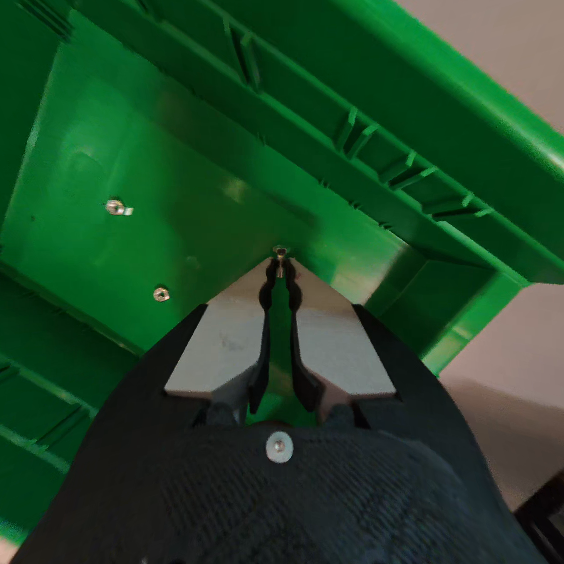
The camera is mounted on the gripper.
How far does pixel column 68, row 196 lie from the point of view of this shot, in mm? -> It's 163 mm away.
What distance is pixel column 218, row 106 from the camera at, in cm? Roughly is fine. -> 14 cm.
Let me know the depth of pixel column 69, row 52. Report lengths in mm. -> It's 143 mm away.
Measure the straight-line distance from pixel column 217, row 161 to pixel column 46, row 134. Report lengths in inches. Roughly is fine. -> Just about 4 in.
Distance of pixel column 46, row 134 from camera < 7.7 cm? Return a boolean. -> False
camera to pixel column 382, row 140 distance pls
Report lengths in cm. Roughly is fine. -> The camera is 8 cm from pixel column 382, row 140.
